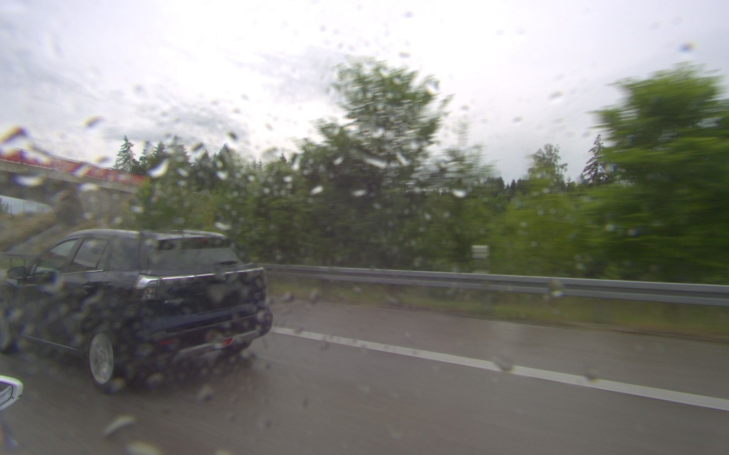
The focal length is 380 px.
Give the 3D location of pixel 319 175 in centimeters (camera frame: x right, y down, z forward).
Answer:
(-139, -156, 1194)

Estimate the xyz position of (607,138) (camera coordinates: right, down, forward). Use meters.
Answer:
(5.80, -2.03, 9.21)

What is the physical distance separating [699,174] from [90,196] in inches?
1569

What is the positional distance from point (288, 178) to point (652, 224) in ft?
38.5

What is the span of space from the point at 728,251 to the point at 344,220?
1011 centimetres

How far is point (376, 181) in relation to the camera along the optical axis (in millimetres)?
12656

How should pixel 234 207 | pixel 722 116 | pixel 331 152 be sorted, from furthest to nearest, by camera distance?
pixel 234 207
pixel 331 152
pixel 722 116

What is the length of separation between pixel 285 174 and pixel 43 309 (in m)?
11.7

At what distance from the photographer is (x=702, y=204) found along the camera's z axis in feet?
25.4

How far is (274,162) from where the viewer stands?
52.2 ft

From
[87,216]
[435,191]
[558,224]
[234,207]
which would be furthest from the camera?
[87,216]

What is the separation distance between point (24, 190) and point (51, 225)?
709 centimetres

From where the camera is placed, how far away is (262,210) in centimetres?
1543

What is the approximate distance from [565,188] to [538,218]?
1132 millimetres

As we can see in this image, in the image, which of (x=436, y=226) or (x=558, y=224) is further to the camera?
(x=436, y=226)

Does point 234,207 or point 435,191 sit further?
point 234,207

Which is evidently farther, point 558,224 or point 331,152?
point 331,152

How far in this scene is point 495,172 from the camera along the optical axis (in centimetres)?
1081

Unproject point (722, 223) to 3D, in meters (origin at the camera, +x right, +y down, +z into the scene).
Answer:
(7.15, -0.07, 7.70)

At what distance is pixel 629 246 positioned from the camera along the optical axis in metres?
8.68

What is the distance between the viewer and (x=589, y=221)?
946 centimetres

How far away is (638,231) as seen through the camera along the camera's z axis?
8.61 metres

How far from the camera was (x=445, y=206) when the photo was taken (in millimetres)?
11838
